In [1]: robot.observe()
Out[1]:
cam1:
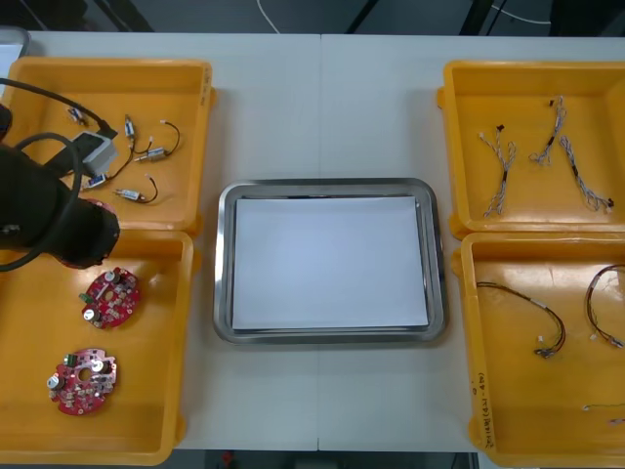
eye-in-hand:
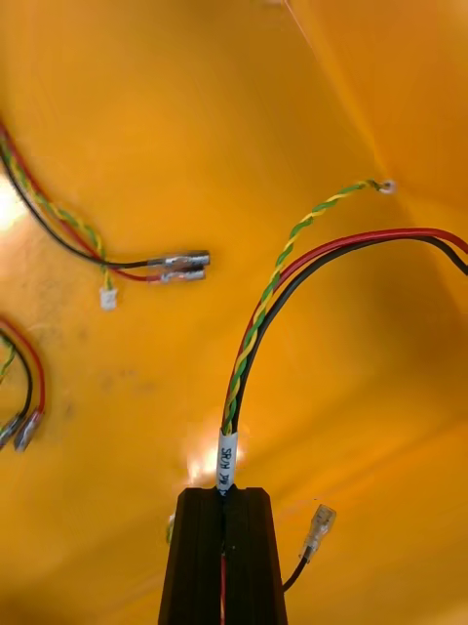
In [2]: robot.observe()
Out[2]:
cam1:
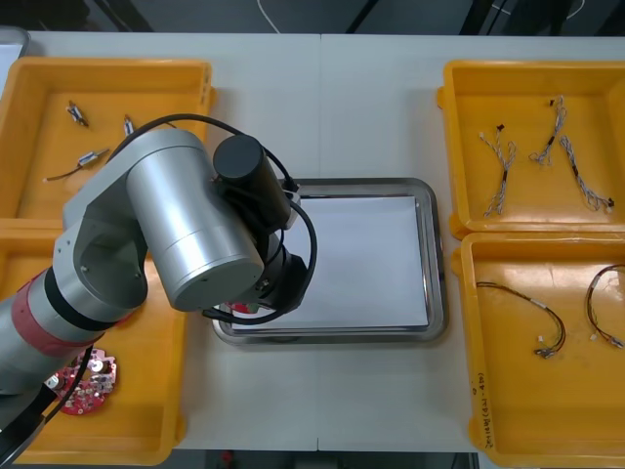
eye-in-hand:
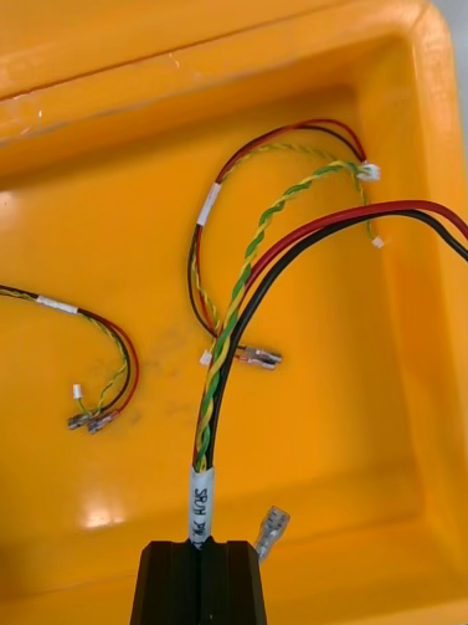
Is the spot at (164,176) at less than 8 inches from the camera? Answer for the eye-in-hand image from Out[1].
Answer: Yep.
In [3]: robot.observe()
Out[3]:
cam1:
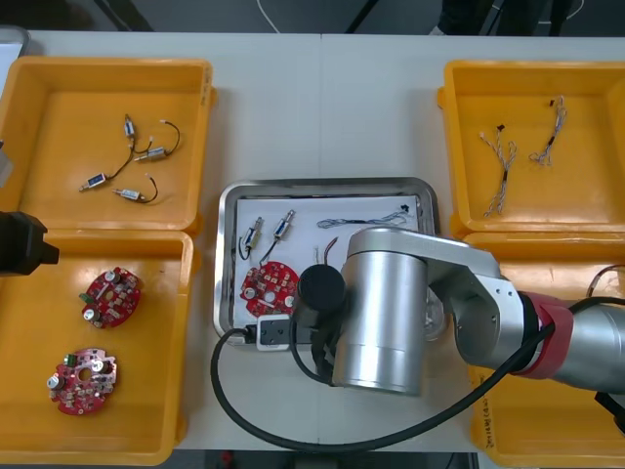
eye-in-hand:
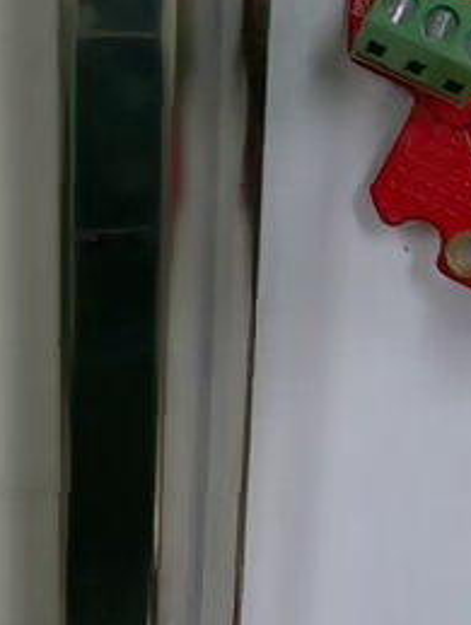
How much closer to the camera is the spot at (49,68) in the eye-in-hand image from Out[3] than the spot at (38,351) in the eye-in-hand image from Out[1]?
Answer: 1.4 inches.
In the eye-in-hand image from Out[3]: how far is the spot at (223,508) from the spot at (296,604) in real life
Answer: ~1.0 inches.
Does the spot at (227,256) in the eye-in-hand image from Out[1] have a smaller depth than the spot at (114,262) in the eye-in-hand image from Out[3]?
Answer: Nope.
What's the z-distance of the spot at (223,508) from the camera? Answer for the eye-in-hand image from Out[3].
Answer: ~5.0 inches.
